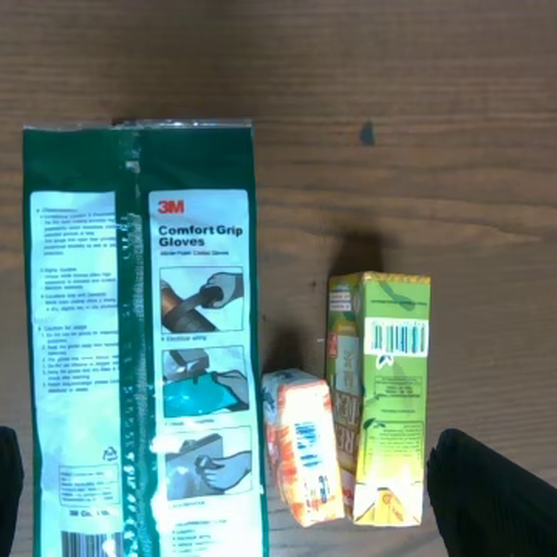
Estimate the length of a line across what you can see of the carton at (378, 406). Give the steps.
True span ≈ 13.1 cm
Edge pixels: (378, 273), (378, 525)
Apparent span = 525 - 273 = 252 px
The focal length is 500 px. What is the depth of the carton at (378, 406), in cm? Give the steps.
Distance from the camera = focal length * true span / apparent span = 500 * 13.1 / 252 = 26.0 cm
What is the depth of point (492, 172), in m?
0.338
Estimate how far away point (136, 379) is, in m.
0.287
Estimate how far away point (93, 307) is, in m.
0.291
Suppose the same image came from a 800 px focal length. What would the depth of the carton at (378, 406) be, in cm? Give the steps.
Distance from the camera = focal length * true span / apparent span = 800 * 13.1 / 252 = 41.6 cm
